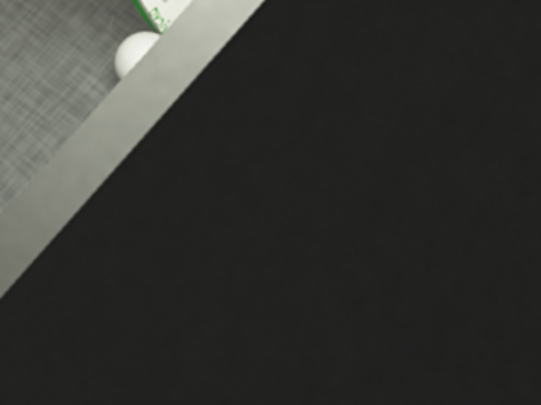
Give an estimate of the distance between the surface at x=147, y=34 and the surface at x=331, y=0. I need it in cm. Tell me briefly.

roughly 58 cm

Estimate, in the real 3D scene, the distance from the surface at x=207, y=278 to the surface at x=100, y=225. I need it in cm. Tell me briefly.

Around 10 cm, point to point.

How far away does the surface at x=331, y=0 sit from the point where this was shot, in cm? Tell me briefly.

Depth: 70 cm.

